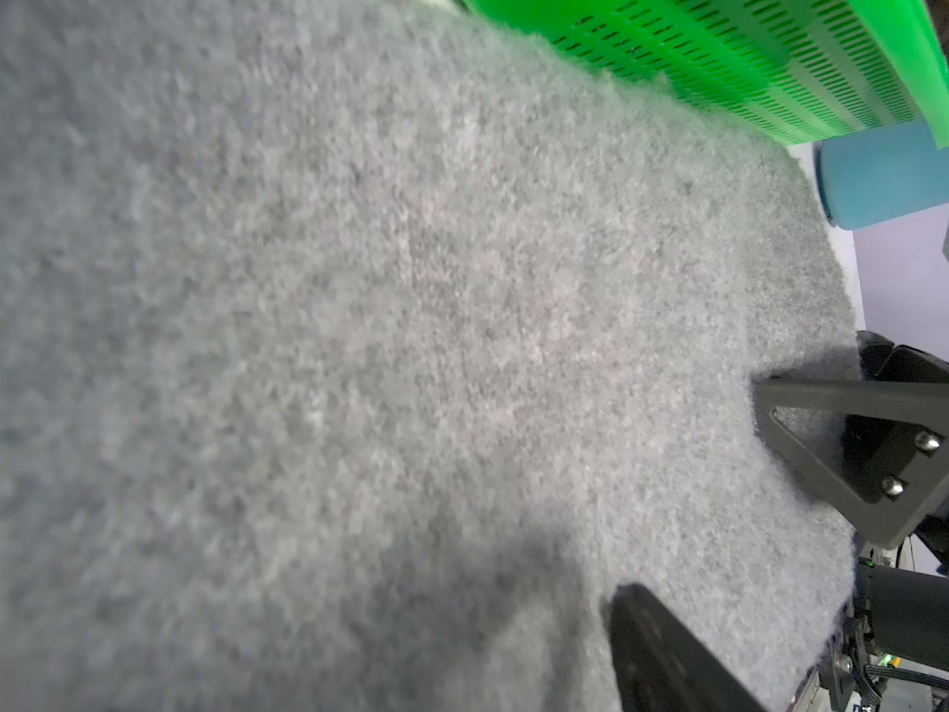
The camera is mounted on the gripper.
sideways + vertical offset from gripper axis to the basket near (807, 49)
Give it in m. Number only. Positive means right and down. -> 0.111, -0.106
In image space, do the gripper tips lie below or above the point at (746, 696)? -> above
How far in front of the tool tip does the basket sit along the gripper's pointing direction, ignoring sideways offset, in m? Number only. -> 0.105
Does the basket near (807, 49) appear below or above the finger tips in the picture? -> above
